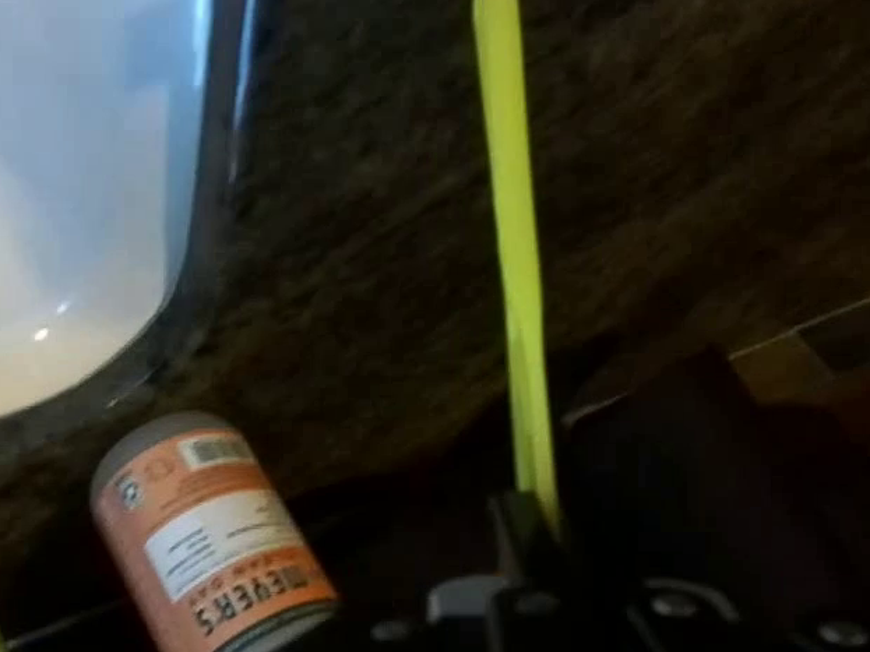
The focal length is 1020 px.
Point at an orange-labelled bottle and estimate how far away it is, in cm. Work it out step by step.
Pixel: (215, 552)
Opposite edges: (127, 585), (278, 496)
Span in the image = √((278 − 127)² + (585 − 496)²) = 175 px
True span ≈ 6.6 cm
Depth = focal length × true span ÷ span in the image = 1020 × 6.6 ÷ 175 = 38.5 cm
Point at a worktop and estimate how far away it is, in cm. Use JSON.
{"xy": [363, 204], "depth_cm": 37.1}
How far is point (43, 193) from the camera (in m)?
0.393
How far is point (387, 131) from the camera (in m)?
0.348
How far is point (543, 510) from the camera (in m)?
0.158
